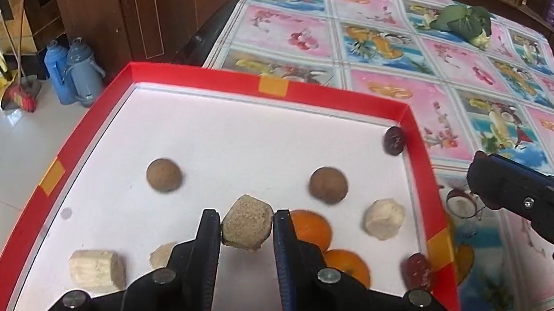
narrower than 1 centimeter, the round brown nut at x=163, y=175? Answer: no
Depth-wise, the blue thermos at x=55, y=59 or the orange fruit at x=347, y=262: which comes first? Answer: the orange fruit
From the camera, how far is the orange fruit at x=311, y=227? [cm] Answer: around 15.7 centimeters
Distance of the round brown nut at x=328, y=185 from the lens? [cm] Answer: around 18.8 centimeters
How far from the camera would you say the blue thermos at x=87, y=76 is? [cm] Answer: around 137.9 centimeters
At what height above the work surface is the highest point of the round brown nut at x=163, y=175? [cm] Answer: around 3.0 centimeters
